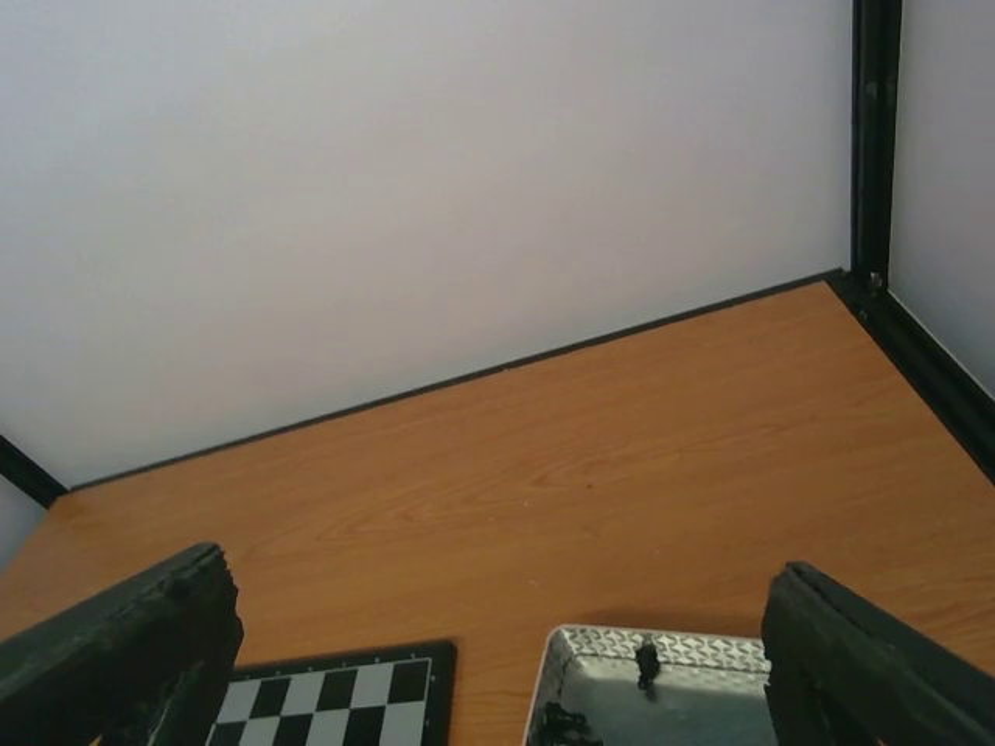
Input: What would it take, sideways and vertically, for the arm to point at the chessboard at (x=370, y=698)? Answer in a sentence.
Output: You'd go 102 mm left and 367 mm down.
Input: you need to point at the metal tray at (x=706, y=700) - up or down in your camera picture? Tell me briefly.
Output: Down, in the image.
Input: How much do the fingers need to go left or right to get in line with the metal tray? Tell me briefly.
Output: About 135 mm right.
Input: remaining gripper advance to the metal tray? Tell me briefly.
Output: Around 184 mm to go.
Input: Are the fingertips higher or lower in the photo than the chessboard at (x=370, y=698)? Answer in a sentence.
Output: In the photo, the fingertips appear higher than the chessboard at (x=370, y=698).
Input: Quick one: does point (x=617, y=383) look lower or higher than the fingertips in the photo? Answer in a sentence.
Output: Point (x=617, y=383) is higher in the photo.
